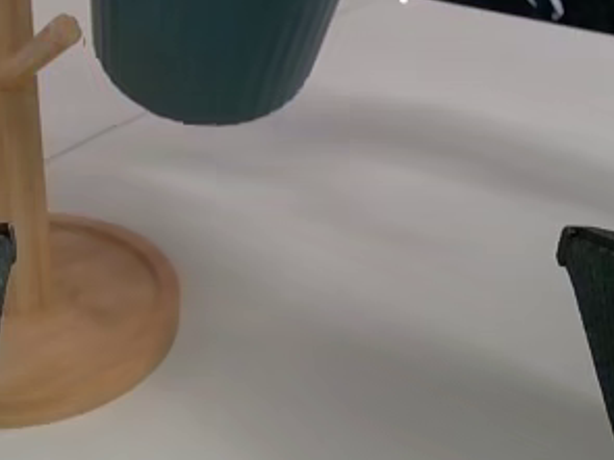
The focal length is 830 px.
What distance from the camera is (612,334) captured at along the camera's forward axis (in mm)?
95

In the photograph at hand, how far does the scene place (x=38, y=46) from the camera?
24.2cm

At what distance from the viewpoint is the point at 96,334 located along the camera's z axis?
0.317m

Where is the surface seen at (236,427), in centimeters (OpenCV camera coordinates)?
(-2.6, 7.1, 29.8)

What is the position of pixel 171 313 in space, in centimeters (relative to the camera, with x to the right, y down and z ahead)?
(-5.5, 3.4, 33.5)

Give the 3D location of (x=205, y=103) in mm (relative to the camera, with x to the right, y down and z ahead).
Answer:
(-32, -40, 254)

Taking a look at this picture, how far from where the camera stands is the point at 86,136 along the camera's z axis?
0.478 m

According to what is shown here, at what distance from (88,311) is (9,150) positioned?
0.084 meters

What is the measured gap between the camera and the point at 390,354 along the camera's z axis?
0.338 metres

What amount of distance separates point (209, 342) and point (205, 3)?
16.2cm

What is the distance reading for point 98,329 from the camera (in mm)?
320

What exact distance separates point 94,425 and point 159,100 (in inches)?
4.74

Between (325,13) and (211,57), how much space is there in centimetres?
3.6

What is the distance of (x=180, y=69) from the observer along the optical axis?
241 mm

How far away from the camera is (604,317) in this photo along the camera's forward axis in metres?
0.096

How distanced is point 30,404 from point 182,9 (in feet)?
0.503

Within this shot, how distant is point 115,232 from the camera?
0.369 meters

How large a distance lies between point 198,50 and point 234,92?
0.022m
